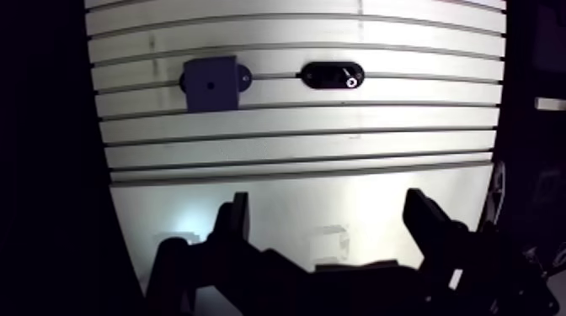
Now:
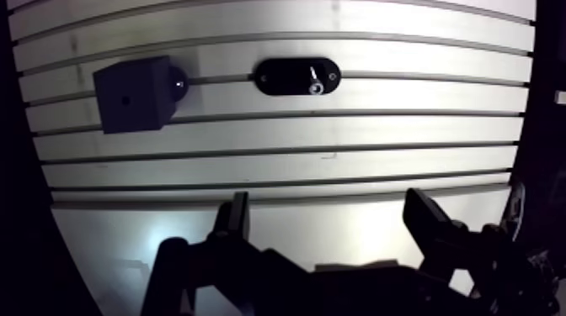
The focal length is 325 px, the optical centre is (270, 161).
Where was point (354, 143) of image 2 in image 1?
[373, 126]
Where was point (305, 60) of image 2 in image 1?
[339, 63]
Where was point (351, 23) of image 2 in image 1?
[371, 37]
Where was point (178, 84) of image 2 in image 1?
[243, 78]
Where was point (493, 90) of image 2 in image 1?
[474, 86]
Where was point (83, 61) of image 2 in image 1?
[159, 57]
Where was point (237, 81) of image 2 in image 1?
[288, 78]
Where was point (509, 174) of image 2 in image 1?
[491, 153]
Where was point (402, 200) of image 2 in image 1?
[409, 172]
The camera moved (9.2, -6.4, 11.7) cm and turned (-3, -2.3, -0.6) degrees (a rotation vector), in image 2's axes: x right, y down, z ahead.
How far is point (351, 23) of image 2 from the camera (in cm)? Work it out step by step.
Match in image 1: (371, 37)
Lens distortion: too large to triangulate
Estimated depth ≈ 35.8 cm
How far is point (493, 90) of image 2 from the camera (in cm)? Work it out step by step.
Match in image 1: (474, 86)
Lens distortion: too large to triangulate
Estimated depth ≈ 38.9 cm
